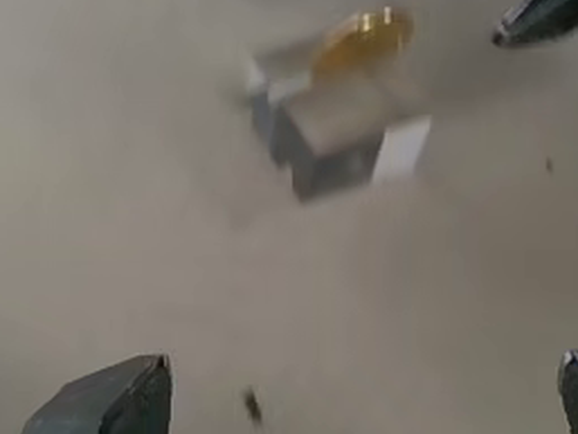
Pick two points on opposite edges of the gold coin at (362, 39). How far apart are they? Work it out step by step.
Physical size ≈ 2.4 cm
Opposite edges: (316, 55), (412, 23)
Apparent size = √((412 − 316)² + (55 − 23)²) = 101 px
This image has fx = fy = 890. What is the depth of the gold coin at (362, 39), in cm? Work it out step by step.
Distance = focal length × physical size / apparent size = 890 × 2.4 / 101 = 21.1 cm
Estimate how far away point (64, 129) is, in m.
0.21
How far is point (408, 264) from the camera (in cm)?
20.7
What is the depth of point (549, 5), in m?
0.20
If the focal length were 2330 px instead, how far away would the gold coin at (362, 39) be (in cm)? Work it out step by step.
Distance = focal length × physical size / apparent size = 2330 × 2.4 / 101 = 55.4 cm
